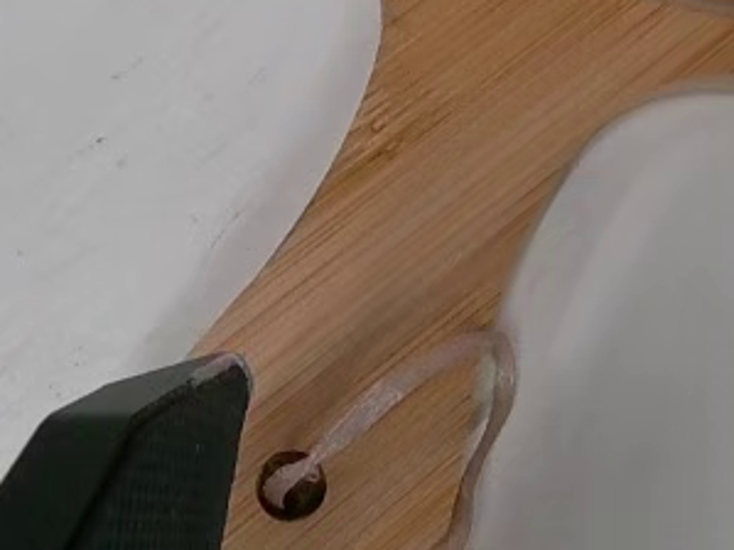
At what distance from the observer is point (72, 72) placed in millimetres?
155

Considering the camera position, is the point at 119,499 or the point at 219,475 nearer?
the point at 119,499

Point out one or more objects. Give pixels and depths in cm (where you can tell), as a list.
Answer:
- thin clear cord [391,389]
- peel [443,143]: 14.6 cm

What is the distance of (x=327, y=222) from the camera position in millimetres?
145

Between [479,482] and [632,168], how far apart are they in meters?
0.055

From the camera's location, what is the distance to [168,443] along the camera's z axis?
0.273ft

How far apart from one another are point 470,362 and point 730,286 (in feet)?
0.150

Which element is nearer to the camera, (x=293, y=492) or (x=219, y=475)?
(x=219, y=475)

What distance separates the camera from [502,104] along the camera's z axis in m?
0.147

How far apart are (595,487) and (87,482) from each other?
91 millimetres

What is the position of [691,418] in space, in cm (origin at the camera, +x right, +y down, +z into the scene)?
(5.1, 2.3, 14.6)

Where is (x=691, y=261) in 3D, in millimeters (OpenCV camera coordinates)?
(52, -2, 150)

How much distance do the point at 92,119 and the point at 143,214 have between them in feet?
0.056

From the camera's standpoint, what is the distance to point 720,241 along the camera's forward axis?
5.92 inches

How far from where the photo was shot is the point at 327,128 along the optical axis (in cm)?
15.4

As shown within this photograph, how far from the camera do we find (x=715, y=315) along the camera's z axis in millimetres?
149

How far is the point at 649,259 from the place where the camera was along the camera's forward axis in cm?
14.9
